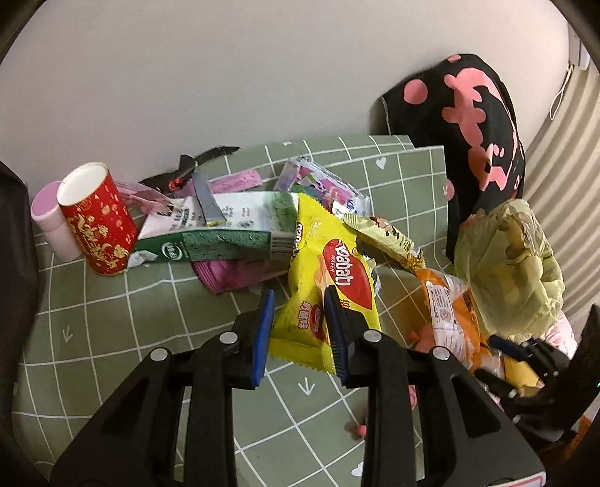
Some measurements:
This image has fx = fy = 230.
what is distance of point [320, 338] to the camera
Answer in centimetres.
10.1 centimetres

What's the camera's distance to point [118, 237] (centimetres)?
14.5 centimetres

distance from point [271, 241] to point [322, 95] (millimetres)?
185 millimetres

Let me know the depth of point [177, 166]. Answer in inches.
8.7 inches

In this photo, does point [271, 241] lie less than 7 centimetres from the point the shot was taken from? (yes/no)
no

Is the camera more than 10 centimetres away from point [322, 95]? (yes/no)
yes

